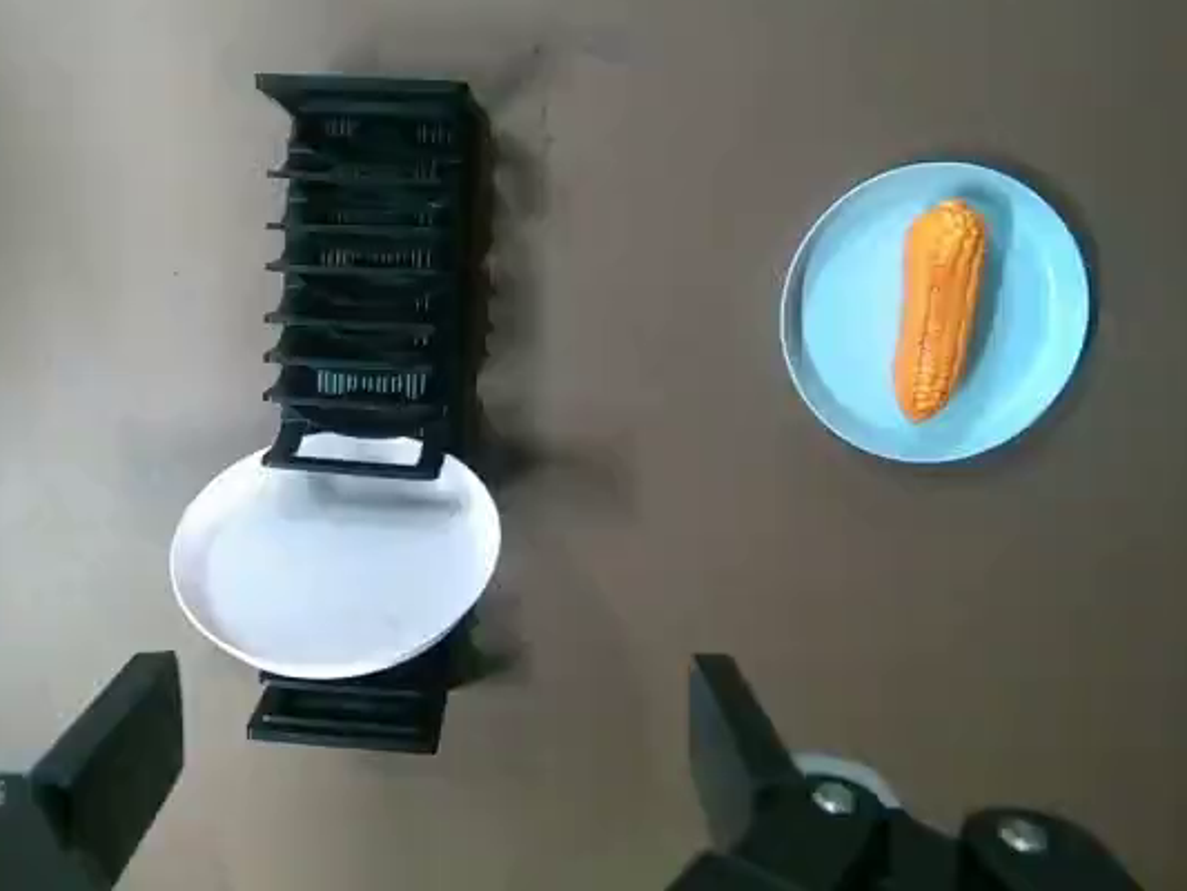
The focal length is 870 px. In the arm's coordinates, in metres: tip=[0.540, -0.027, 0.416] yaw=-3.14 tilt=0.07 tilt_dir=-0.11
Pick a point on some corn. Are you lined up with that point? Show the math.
Corn: at (938, 306)
Where the gripper would land: (519, 374)
Error right in the image ≈ 0.247 m
Error up in the image ≈ 0.046 m
Image right, in the arm's axes = (cos(yaw), sin(yaw)) = (cos(-3.14), sin(-3.14)) = (-1.000, -0.002)
Image up, in the arm's axes = (-sin(yaw), cos(yaw)) = (0.002, -1.000)
Move = error right × image right + error up × image up = 0.247 × (-1.000, -0.002) + 0.046 × (0.002, -1.000) = (-0.247, -0.046) m
Target = tip + move = (0.540, -0.027) + (-0.247, -0.046) = (0.293, -0.073) m
Length of the move = √((-0.247)² + (-0.046)²) = 0.251 m
Lined up (within 0.02 m)? 0.251 ≥ 0.02, so no
